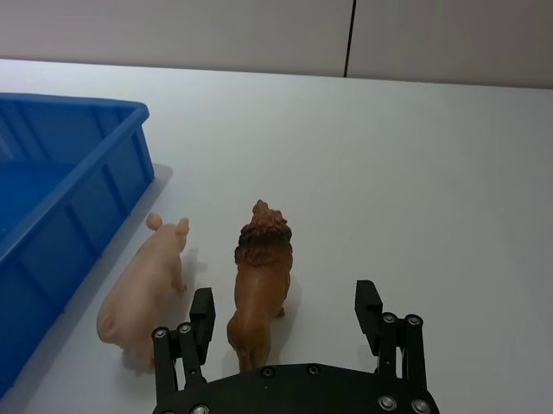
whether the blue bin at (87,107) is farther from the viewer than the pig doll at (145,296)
yes
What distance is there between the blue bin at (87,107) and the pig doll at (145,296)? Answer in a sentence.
The Euclidean distance from the blue bin at (87,107) to the pig doll at (145,296) measures 8.0in.
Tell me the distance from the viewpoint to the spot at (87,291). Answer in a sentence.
The distance between the lens and the spot at (87,291) is 9.5in.
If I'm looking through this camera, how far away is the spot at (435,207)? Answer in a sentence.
From the lens, the spot at (435,207) is about 12.1in away.
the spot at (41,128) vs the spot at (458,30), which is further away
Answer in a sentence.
Comparing the spot at (41,128) with the spot at (458,30), the object at greater depth is the spot at (458,30).
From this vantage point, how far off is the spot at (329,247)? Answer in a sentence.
The depth of the spot at (329,247) is 10.8in.
